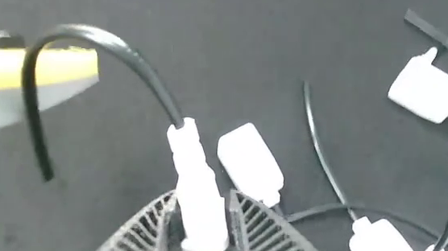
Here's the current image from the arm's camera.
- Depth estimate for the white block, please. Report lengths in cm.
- 24.7 cm
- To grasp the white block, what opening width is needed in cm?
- 3.3 cm
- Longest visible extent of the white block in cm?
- 6.0 cm
